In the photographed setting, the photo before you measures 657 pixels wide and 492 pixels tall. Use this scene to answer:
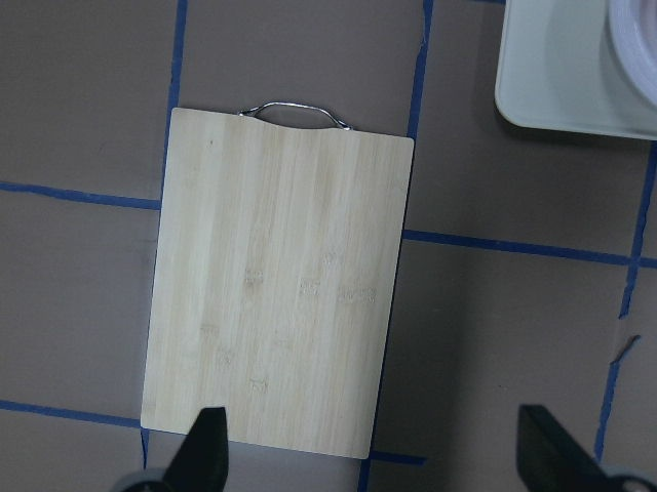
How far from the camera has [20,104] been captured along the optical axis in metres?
0.478

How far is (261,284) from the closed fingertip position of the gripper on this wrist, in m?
0.333

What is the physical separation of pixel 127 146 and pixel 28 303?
19.9cm

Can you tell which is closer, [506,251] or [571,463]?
[571,463]

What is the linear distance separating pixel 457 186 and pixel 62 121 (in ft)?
1.321

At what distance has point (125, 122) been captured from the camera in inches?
18.75

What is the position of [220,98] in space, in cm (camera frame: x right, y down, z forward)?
(-11.2, -14.5, 47.1)

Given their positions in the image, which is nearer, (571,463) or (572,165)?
(571,463)

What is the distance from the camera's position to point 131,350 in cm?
50.0

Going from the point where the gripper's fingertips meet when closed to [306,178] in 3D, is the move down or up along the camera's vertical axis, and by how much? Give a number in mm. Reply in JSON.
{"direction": "up", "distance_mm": 124}

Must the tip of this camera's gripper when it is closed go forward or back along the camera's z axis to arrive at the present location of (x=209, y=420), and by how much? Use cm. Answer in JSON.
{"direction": "back", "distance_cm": 2.4}

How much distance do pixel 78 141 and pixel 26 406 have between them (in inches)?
11.45

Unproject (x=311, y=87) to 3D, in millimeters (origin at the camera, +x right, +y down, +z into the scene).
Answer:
(-21, -155, 467)

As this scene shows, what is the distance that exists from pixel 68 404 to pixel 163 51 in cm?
38.3

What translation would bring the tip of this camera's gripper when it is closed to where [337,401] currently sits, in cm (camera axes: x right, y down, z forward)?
(-0.8, 10.4, 33.2)

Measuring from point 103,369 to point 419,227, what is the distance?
1.195ft

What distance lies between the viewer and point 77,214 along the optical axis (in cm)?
48.7

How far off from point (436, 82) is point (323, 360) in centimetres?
30.0

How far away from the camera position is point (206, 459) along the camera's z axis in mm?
125

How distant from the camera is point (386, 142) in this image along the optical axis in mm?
465

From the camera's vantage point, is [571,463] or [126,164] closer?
[571,463]

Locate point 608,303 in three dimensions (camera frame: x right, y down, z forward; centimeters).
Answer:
(27.7, 5.9, 47.8)

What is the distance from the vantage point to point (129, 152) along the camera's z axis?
479 mm

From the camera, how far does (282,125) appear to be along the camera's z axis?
0.470m

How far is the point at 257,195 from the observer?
47.3 cm
